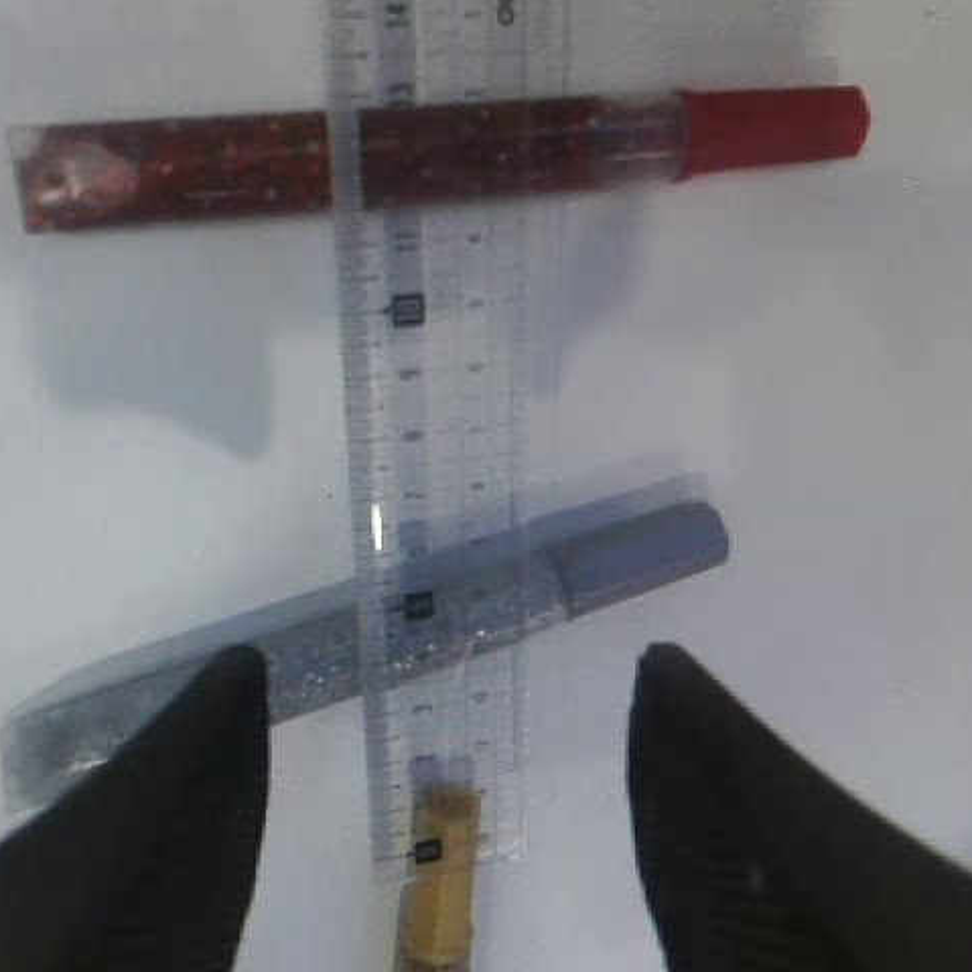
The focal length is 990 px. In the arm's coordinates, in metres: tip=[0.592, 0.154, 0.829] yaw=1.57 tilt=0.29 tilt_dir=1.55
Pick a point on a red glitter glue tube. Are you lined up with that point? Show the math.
Red glitter glue tube: pixel (136, 171)
Where the gripper would land: (350, 514)
Gap right in the image ≈ -0.030 m
Gap up in the image ≈ 0.059 m
Image right, in the arm's axes = (cos(yaw), sin(yaw)) = (cos(1.57), sin(1.57)) = (0.001, 1.000)
Image up, in the arm's axes = (-sin(yaw), cos(yaw)) = (-1.000, 0.001)
Move = gap right × image right + gap up × image up = -0.030 × (0.001, 1.000) + 0.059 × (-1.000, 0.001) = (-0.059, -0.030) m
Target = tip + move = (0.592, 0.154) + (-0.059, -0.030) = (0.533, 0.124) m
Distance to move = √((-0.059)² + (-0.030)²) = 0.066 m
Lined up (within 0.02 m)? 0.066 ≥ 0.02, so no
